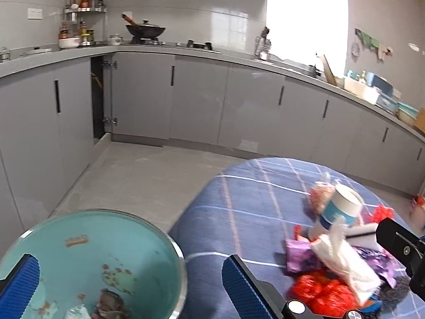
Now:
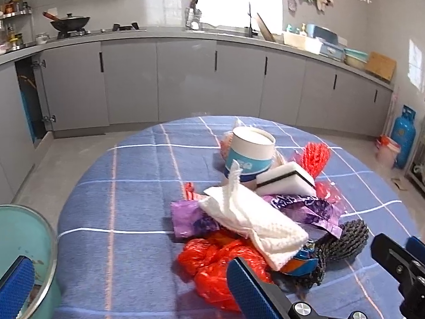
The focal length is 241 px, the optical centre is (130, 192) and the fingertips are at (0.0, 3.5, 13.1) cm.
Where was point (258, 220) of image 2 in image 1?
[354, 267]
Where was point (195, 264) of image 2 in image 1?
[307, 296]
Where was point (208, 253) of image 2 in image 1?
[316, 288]
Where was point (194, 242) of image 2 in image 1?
[306, 278]
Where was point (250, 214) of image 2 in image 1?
[349, 261]
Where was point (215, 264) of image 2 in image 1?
[325, 298]
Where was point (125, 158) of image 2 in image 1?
[235, 188]
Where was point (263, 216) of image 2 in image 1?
[357, 264]
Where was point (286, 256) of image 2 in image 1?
[366, 296]
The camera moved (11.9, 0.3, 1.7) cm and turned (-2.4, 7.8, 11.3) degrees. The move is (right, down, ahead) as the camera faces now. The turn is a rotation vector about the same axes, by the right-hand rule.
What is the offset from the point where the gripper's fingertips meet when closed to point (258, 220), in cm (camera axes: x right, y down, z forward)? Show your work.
Same point in image 1: (354, 267)
Lens distortion: too large to triangulate
Depth: about 17.9 cm
Right of the camera: about 10.7 cm
Down from the camera: about 2.4 cm
Offset = (right, down, depth) - fingertips = (10.7, 2.4, 17.9) - (0.0, 3.5, 13.1) = (10.7, -1.1, 4.8) cm
If I closed now, would that point be between the fingertips? no
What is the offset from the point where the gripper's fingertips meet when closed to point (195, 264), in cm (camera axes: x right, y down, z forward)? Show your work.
Same point in image 1: (307, 296)
Lens distortion: too large to triangulate
Depth: about 19.3 cm
Right of the camera: about 5.6 cm
Down from the camera: about 6.2 cm
Offset = (right, down, depth) - fingertips = (5.6, 6.2, 19.3) - (0.0, 3.5, 13.1) = (5.6, 2.7, 6.2) cm
If I closed now, would that point be between the fingertips? no
